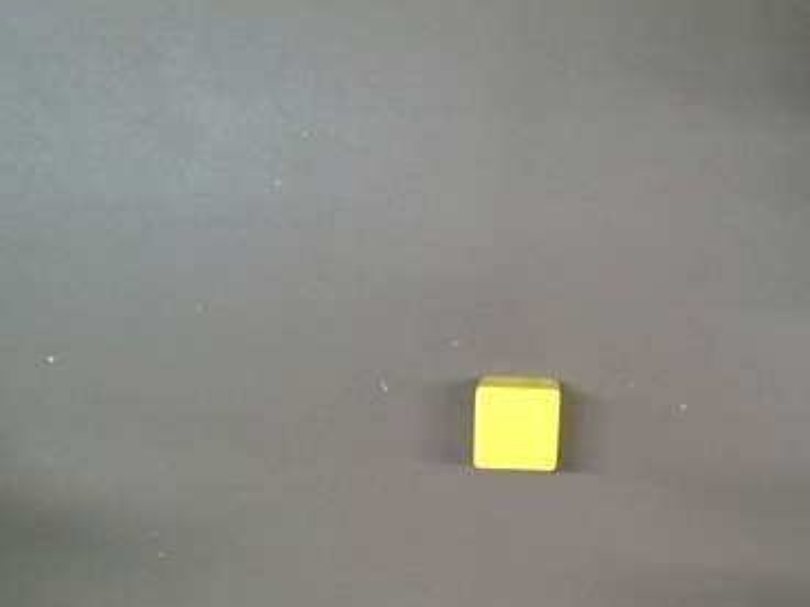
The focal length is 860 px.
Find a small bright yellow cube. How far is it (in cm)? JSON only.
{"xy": [516, 410], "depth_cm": 49.7}
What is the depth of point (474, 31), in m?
0.511
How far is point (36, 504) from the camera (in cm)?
57.2
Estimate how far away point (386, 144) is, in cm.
52.4
